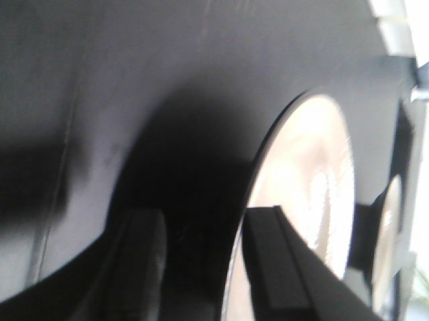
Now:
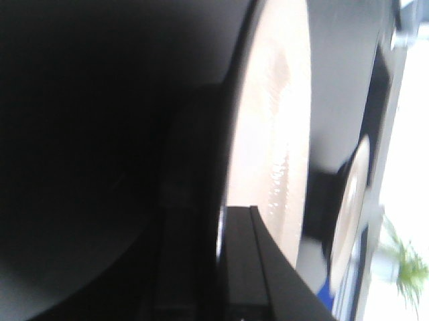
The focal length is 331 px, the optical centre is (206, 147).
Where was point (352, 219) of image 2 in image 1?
[388, 251]
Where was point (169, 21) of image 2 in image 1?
[263, 79]
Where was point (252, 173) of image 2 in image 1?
[317, 187]
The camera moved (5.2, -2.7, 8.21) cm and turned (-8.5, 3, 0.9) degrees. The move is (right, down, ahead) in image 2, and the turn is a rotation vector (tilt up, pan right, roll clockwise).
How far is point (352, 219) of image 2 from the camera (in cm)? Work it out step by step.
Match in image 1: (388, 251)
Lens distortion: small
Without the rotation = (388, 251) rotated by (8.5, -3, -0.9) degrees = (362, 195)
Parallax in y = 195 - 219 = -24 px
Pixels from centre = 195 - 147 = 48 px
Depth = (focal length * move down - pixels from centre * move ahead) / parallax = (331 * (-2.7) - 48 * 8.21) / (-24) = (-893.7 - 394.08) / (-24) = -1287.78 / (-24) = 53.7 cm
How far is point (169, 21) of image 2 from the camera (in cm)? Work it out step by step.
Match in image 1: (263, 79)
Lens distortion: small
Without the rotation = (263, 79) rotated by (8.5, -3, -0.9) degrees = (246, 26)
Parallax in x = 246 - 169 = 77 px
Pixels from centre = 246 - 206 = 40 px
Depth = (focal length * move right - pixels from centre * move ahead) / parallax = (331 * 5.2 - 40 * 8.21) / 77 = (1721.2 - 328.4) / 77 = 1392.8 / 77 = 18.1 cm
